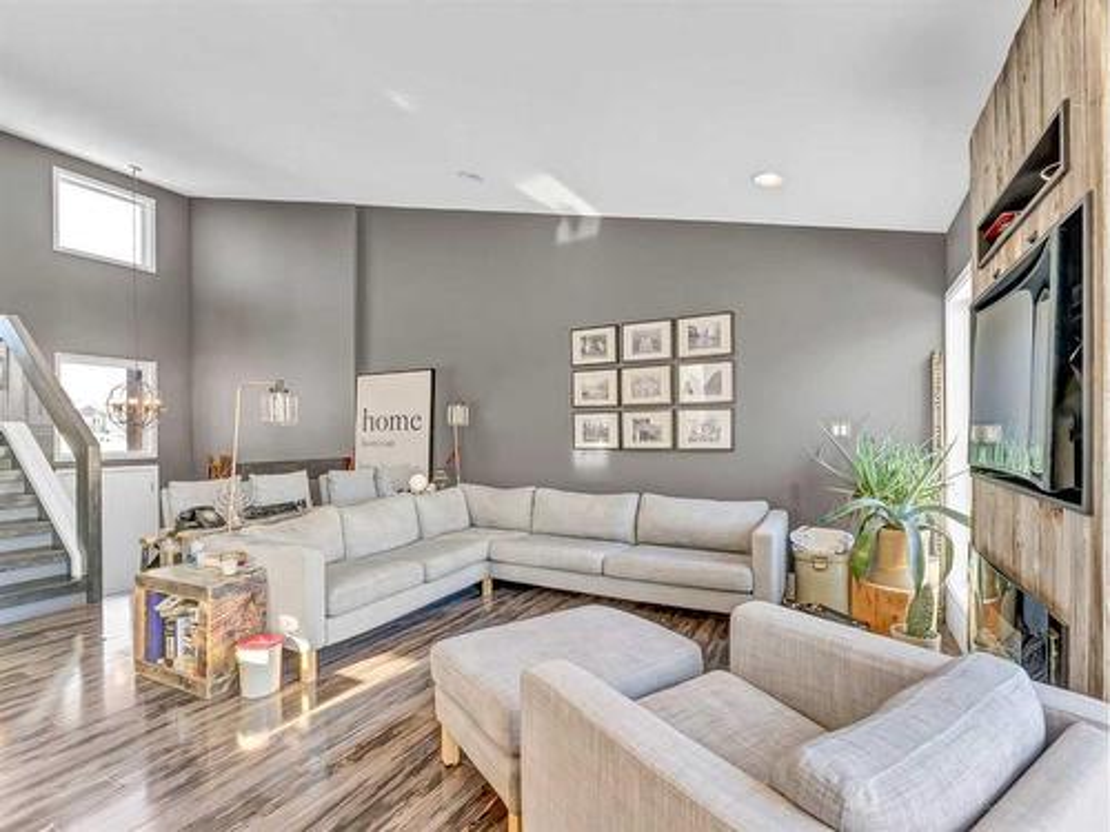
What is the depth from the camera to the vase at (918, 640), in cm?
236.3
